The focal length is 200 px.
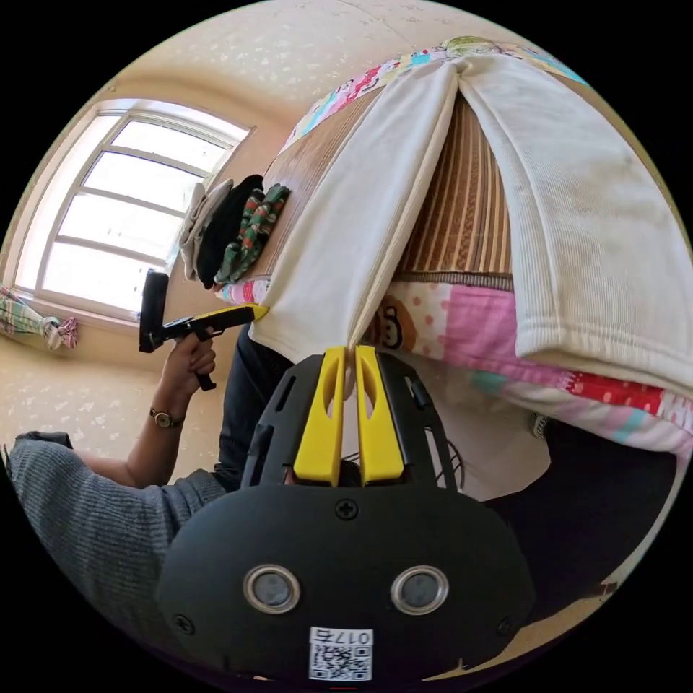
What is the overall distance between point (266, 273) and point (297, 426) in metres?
0.433

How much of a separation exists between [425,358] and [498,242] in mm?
123

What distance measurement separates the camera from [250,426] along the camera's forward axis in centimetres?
34.7

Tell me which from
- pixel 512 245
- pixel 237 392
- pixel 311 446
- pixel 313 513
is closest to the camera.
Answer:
pixel 313 513

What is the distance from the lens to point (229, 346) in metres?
1.480

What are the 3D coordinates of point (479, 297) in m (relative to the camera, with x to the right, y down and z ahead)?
(0.102, -0.042, 0.129)

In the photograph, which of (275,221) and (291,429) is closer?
(291,429)

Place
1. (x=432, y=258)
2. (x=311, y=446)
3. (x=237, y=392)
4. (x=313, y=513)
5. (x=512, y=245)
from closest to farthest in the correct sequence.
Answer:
(x=313, y=513)
(x=311, y=446)
(x=512, y=245)
(x=432, y=258)
(x=237, y=392)

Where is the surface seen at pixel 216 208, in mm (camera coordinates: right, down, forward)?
(-374, -420, 429)

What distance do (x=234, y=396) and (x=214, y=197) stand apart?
1.856ft

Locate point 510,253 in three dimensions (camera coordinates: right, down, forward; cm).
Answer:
(12.5, -7.5, 11.0)

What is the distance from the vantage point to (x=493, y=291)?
0.397 feet

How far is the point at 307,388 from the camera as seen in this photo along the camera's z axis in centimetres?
8.9

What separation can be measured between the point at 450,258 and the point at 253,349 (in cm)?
36.8

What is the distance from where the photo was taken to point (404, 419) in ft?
0.245

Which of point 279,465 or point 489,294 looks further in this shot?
point 489,294

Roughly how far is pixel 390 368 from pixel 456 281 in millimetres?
102

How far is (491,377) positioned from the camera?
0.143m

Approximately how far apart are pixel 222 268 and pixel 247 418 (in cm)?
41.1

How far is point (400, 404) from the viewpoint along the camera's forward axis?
8.0cm

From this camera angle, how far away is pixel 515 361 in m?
0.119

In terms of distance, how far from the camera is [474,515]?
39 mm

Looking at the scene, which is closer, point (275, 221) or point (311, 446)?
point (311, 446)
